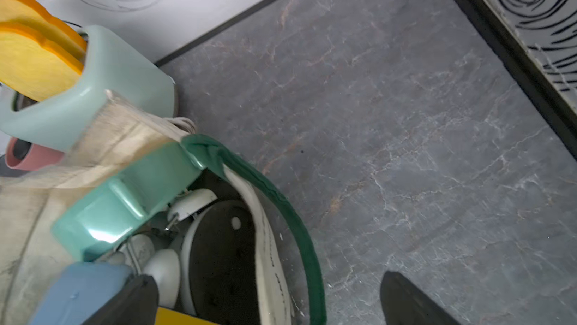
### Determine whether the gripper is lined up with the white clock at x=164, y=275 to a tolerance of 0.041 m. Write 1 for yes and 0 for no.
0

### Fingertips to the mint clock at x=120, y=206: how far?
0.126 m

### Along the direction of approach, how far does the canvas bag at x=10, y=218 lie ahead of the tips?
0.083 m

### Ignoring left-right and up-down, how far ahead of the fingers along the tool axis is the white clock at x=164, y=275?
0.053 m

